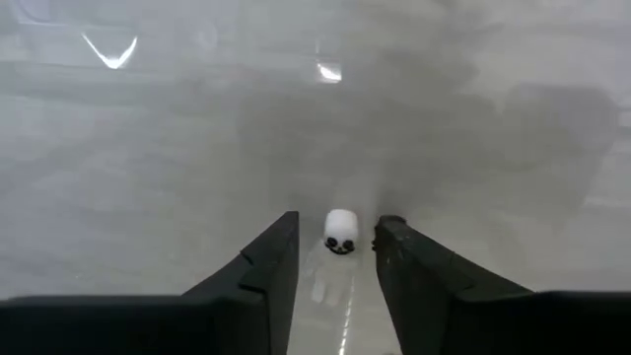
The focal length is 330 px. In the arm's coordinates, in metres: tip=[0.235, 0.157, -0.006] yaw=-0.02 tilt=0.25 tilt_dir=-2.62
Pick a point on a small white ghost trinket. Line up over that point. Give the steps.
Small white ghost trinket: pixel (339, 232)
Going straight down, the gripper lands at: (345, 232)
Offset right in the picture ≈ -0.001 m
Offset up in the picture ≈ 0.003 m
Picture right, in the arm's axes = (cos(yaw), sin(yaw)) = (cos(-0.02), sin(-0.02)) = (1.000, -0.020)
Picture up, in the arm's axes = (-sin(yaw), cos(yaw)) = (0.020, 1.000)
Move = offset right · picture right + offset up · picture up = -0.001 · (1.000, -0.020) + 0.003 · (0.020, 1.000) = (-0.001, 0.003) m
Goal = tip + move = (0.235, 0.157) + (-0.001, 0.003) = (0.234, 0.160) m
Distance to move = √((-0.001)² + 0.003²) = 0.003 m
Lined up before the move (within 0.02 m)? 0.003 < 0.02, so yes
